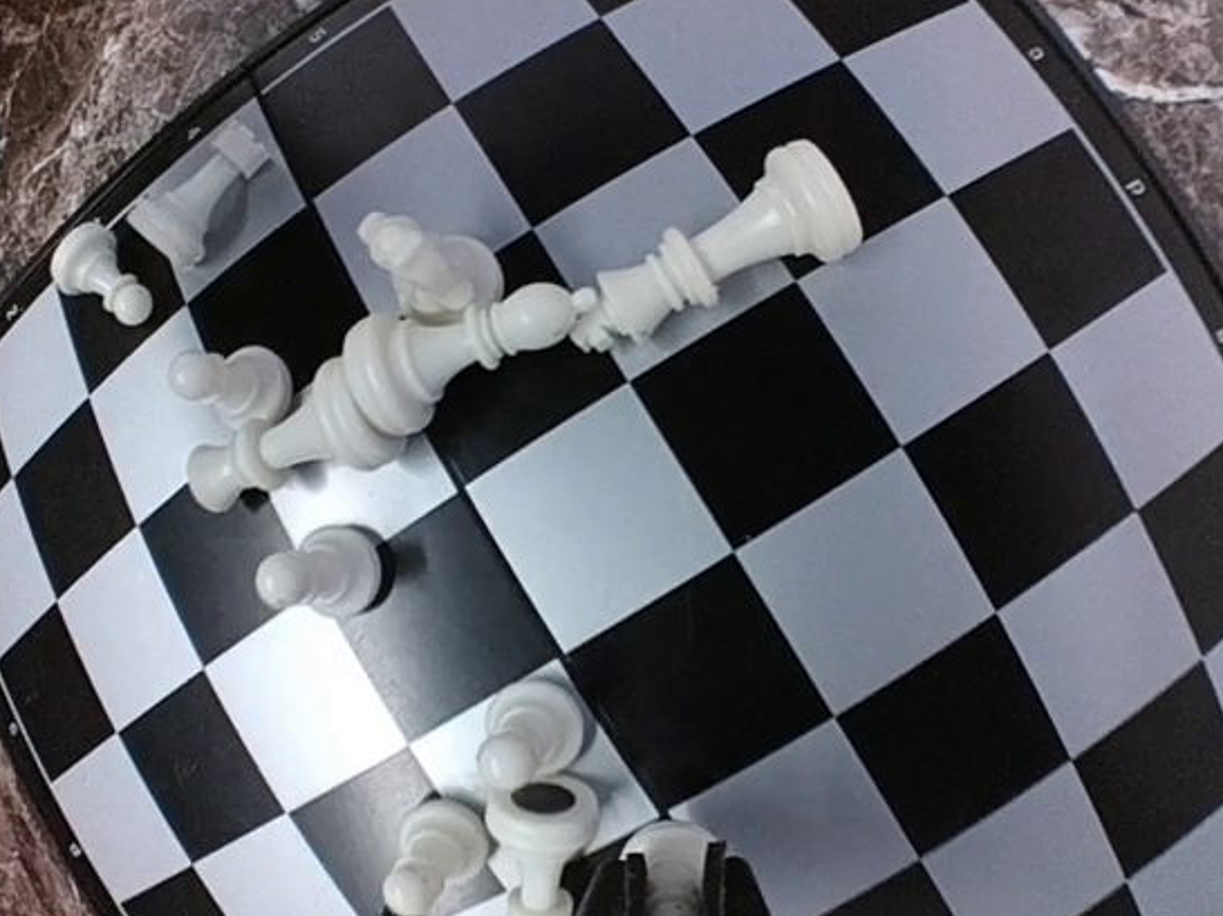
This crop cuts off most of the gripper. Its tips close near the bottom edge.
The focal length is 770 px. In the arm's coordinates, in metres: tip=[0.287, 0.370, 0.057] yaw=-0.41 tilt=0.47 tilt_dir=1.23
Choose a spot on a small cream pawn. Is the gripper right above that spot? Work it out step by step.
Small cream pawn: pixel (245, 386)
Spot straight below the gripper: (678, 819)
Offset right in the picture ≈ -0.073 m
Offset up in the picture ≈ 0.073 m
Picture right, in the arm's axes = (cos(yaw), sin(yaw)) = (cos(-0.41), sin(-0.41)) = (0.917, -0.399)
Picture up, in the arm's axes = (-sin(yaw), cos(yaw)) = (0.399, 0.917)
Move = offset right * picture right + offset up * picture up = -0.073 * (0.917, -0.399) + 0.073 * (0.399, 0.917) = (-0.038, 0.096) m
New position = tip + move = (0.287, 0.370) + (-0.038, 0.096) = (0.249, 0.466) m
Length of the move = sqrt((-0.038)^2 + 0.096^2) = 0.103 m
Lined up (within 0.02 m)? 0.103 >= 0.02, so no
